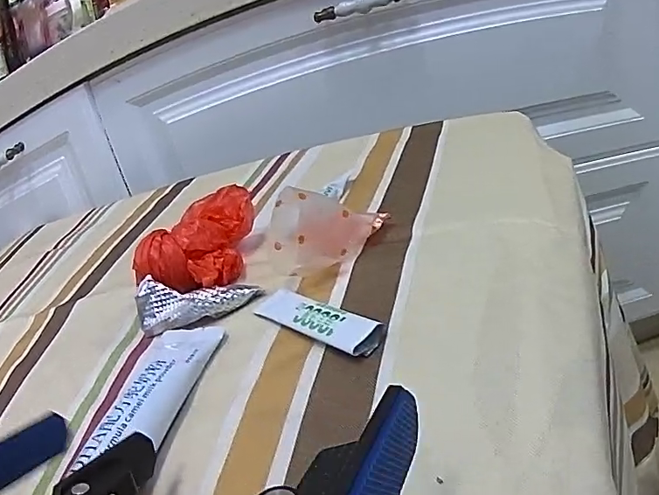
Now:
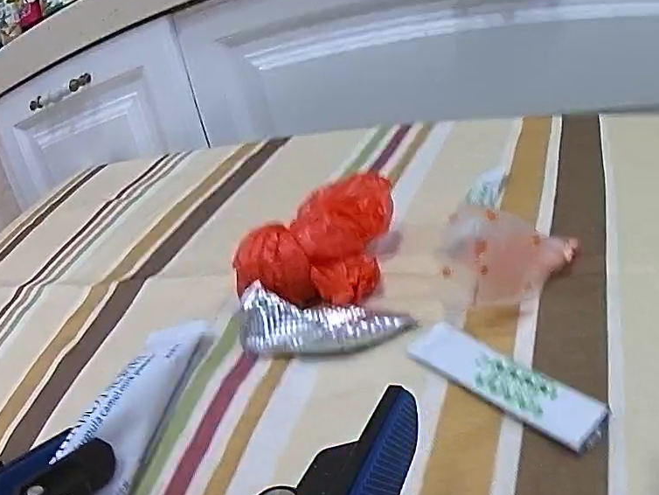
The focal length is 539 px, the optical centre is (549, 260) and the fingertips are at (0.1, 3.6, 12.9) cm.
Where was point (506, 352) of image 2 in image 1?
[322, 300]
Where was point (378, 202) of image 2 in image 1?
[238, 207]
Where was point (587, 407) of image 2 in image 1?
[366, 324]
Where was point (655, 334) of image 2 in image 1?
[440, 274]
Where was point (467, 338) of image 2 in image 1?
[296, 295]
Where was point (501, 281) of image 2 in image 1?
[317, 247]
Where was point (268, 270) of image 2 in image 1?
[155, 265]
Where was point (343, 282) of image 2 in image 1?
[210, 267]
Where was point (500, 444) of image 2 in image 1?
[306, 361]
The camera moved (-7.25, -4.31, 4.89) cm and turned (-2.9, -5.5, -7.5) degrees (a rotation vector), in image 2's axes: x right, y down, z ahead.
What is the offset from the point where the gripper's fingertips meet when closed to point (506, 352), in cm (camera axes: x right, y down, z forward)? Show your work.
Same point in image 1: (322, 300)
Lens distortion: too large to triangulate
Estimated depth ≈ 21.7 cm
Right of the camera = (x - centre x) * depth / focal length = (506 - 549) * 21.7 / 539 = -1.7 cm
Down from the camera = (y - centre y) * depth / focal length = (352 - 260) * 21.7 / 539 = 3.7 cm
From the fingertips = (right, down, depth) - fingertips = (-1.7, 3.7, 21.7) - (0.1, 3.6, 12.9) = (-1.8, 0.1, 8.8) cm
Between the fingers? no
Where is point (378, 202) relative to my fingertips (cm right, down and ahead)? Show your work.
Same point in image 1: (238, 207)
Lens distortion: too large to triangulate
Estimated depth ≈ 26.4 cm
Right of the camera ≈ -8.8 cm
Down from the camera ≈ -3.0 cm
From the fingertips = (right, down, depth) - fingertips = (-8.8, -3.0, 26.4) - (0.1, 3.6, 12.9) = (-8.9, -6.6, 13.5) cm
Between the fingers? no
